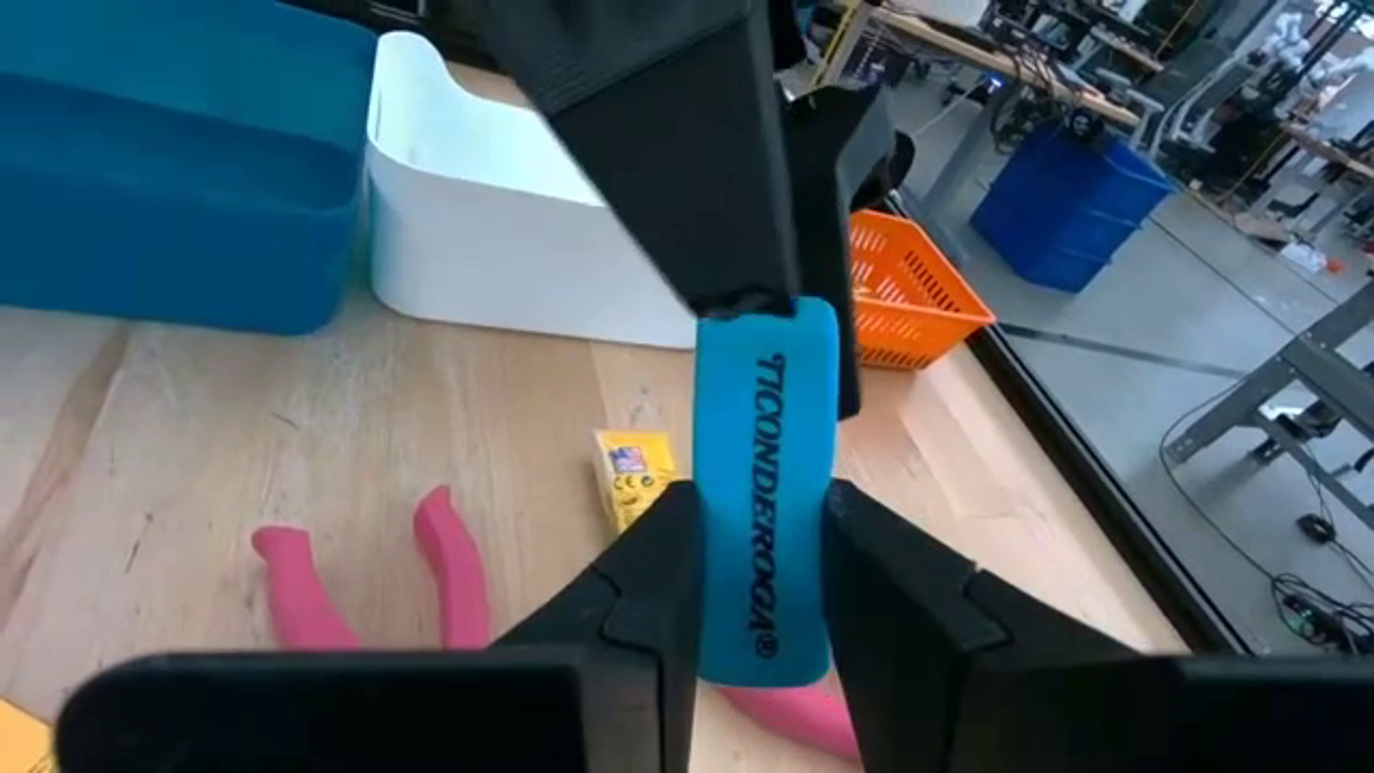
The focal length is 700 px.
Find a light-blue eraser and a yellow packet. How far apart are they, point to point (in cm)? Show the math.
Light-blue eraser: at (765, 417), depth ≈ 10.5 cm
Yellow packet: at (636, 469), depth ≈ 28.7 cm
Offset in the image plane ≈ 4.4 cm
Depth offset = 28.7 - 10.5 = 18.2 cm
Distance = sqrt(offset in the image plane^2 + depth offset^2) = sqrt(4.4^2 + 18.2^2) = 18.7 cm
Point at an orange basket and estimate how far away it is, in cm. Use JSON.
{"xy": [904, 312], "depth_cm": 40.3}
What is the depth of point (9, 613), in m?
0.188
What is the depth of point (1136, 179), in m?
2.798
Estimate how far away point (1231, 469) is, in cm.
252.2
